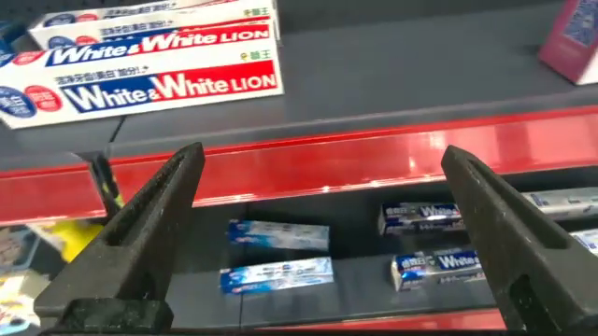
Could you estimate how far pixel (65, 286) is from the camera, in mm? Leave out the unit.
68
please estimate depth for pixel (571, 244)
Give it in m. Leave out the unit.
0.077
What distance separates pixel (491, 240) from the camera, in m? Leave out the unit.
0.093
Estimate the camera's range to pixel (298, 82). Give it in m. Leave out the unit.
0.229
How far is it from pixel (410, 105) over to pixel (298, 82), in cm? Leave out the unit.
8.3
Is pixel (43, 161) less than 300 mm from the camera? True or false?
true
